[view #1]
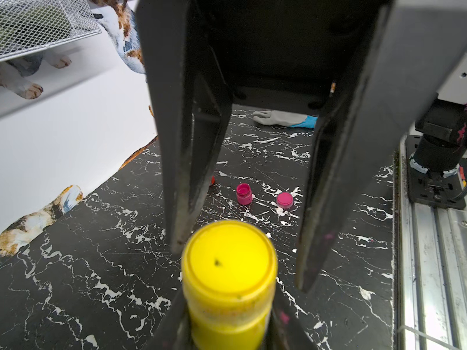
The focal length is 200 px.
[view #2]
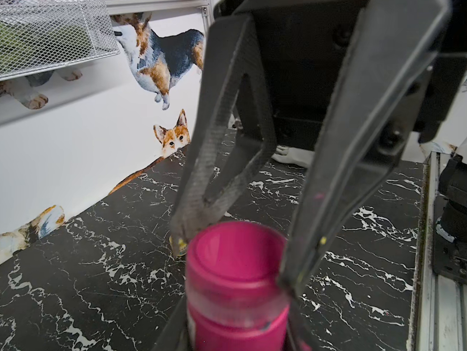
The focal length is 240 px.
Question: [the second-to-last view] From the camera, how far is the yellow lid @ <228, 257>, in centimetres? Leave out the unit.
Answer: 6.3

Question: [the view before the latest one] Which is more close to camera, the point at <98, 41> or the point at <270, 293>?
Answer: point at <270, 293>

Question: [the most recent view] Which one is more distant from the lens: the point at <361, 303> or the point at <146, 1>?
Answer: point at <146, 1>

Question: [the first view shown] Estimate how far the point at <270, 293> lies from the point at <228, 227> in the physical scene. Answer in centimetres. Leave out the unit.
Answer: 2.4

